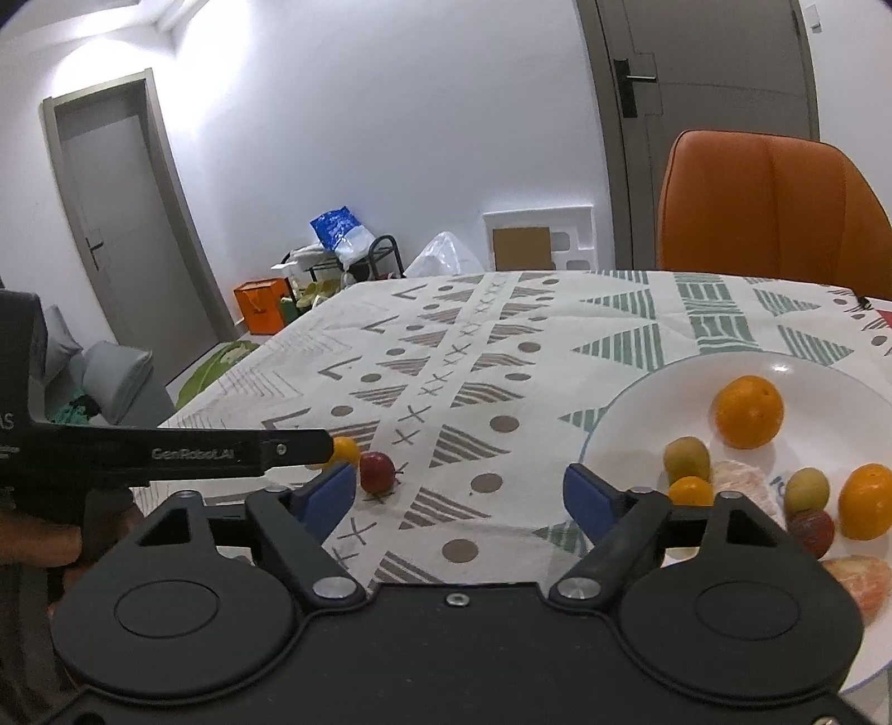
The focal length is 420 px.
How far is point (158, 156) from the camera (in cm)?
184.7
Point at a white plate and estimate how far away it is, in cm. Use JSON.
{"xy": [655, 419], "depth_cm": 20.9}
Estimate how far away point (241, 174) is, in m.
2.027
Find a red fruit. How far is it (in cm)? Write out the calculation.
Position in the image: (376, 467)
Endpoints: (377, 452), (377, 494)
Span in pixels = 494 − 452 = 42 px
Physical span ≈ 2.5 cm
Depth = focal length × physical span ÷ span in pixels = 420 × 2.5 ÷ 42 = 25.0 cm
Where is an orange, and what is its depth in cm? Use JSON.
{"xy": [747, 406], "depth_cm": 18.2}
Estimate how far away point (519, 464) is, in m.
0.236
